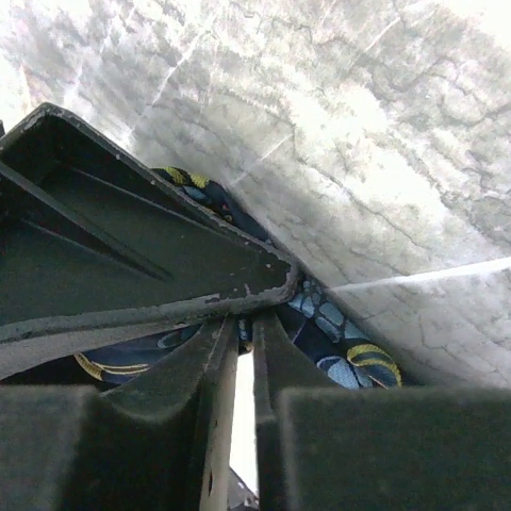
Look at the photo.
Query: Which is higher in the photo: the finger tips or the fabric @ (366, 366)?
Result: The finger tips.
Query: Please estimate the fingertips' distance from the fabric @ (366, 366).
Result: About 0.044m.
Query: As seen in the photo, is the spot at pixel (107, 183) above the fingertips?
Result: Yes.
